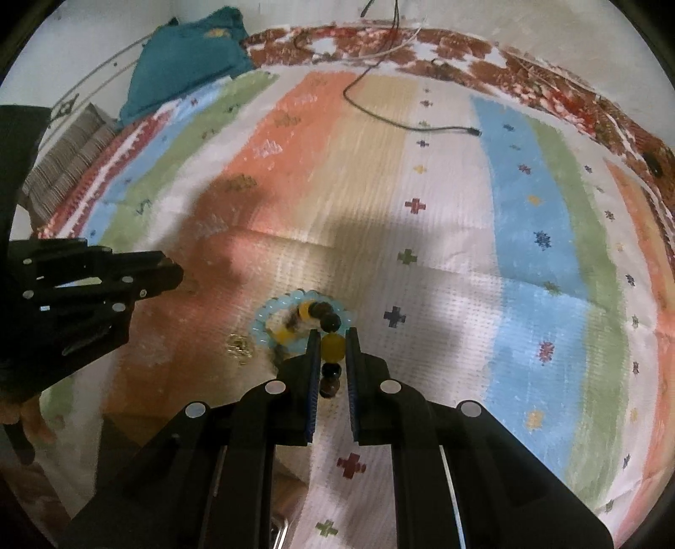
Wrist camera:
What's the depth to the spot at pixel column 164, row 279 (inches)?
5.3 inches
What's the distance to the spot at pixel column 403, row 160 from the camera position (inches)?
10.4 inches
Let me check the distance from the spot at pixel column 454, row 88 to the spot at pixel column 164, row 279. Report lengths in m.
0.540 meters
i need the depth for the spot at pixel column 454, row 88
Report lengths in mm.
361 millimeters
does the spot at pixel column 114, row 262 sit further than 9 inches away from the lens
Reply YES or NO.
NO
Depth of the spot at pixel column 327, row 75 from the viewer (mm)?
390 millimeters
